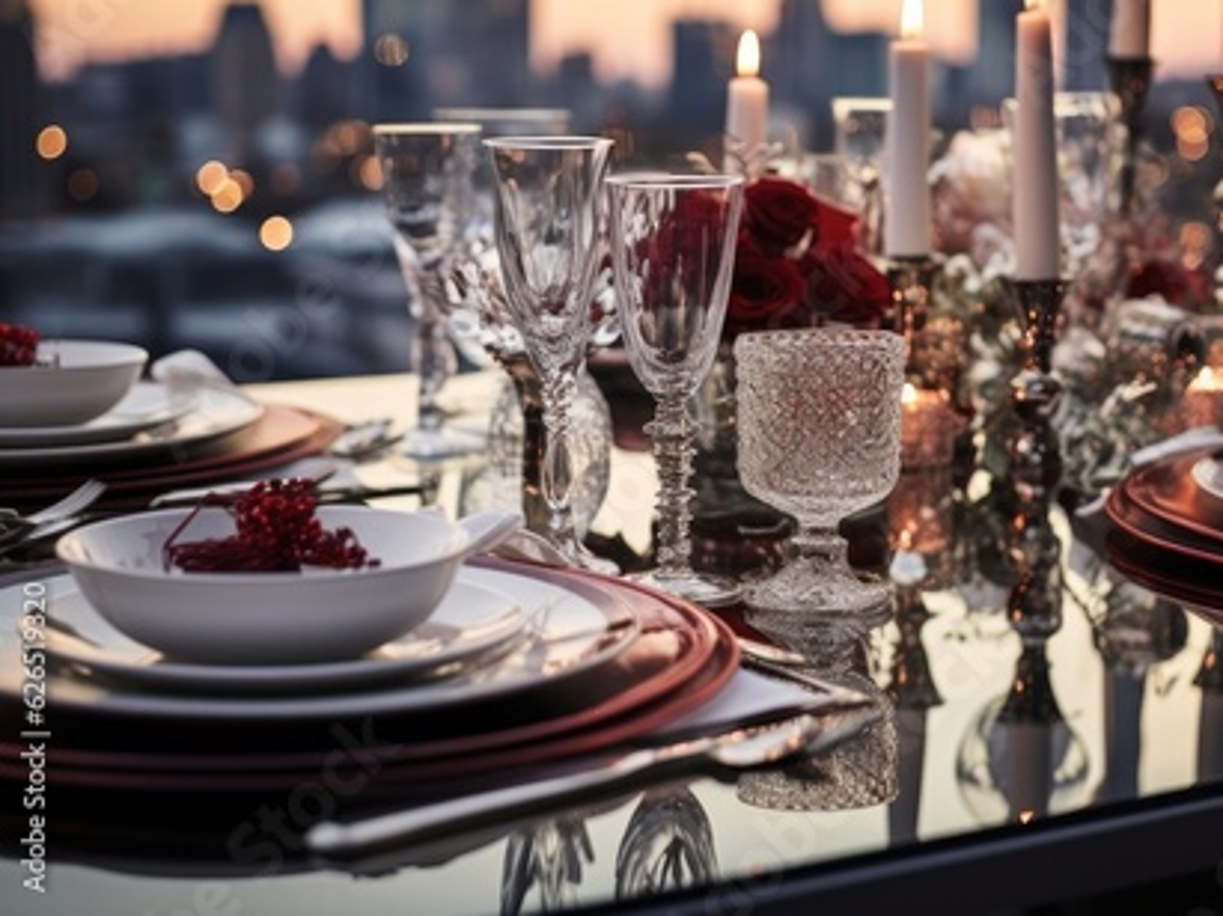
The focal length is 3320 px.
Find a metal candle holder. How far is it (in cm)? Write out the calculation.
Position in the image: (1037, 465)
Endpoints: (1034, 643), (1037, 281)
Span in pixels = sqrt((1037 - 1034)**2 + (643 - 281)**2) = 362 px
Physical span ~ 19.8 cm
Depth = focal length * physical span / span in pixels = 3320 * 19.8 / 362 = 181.6 cm
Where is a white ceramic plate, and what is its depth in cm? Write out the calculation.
Position in the image: (394, 661)
Endpoints: (55, 655), (519, 637)
Span in pixels = sqrt((519 - 55)**2 + (655 - 637)**2) = 464 px
Physical span ~ 18.4 cm
Depth = focal length * physical span / span in pixels = 3320 * 18.4 / 464 = 131.7 cm
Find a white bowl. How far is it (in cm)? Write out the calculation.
Position in the image: (272, 596)
Endpoints: (81, 590), (516, 524)
Span in pixels = sqrt((516 - 81)**2 + (590 - 524)**2) = 440 px
Physical span ~ 16.8 cm
Depth = focal length * physical span / span in pixels = 3320 * 16.8 / 440 = 126.8 cm
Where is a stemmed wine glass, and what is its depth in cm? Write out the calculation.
Position in the image: (673, 334)
Endpoints: (671, 176), (679, 596)
Span in pixels = sqrt((679 - 671)**2 + (596 - 176)**2) = 420 px
Physical span ~ 19.6 cm
Depth = focal length * physical span / span in pixels = 3320 * 19.6 / 420 = 154.9 cm
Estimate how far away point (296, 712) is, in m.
1.246
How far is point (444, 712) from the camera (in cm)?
128.8
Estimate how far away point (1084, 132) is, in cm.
208.0
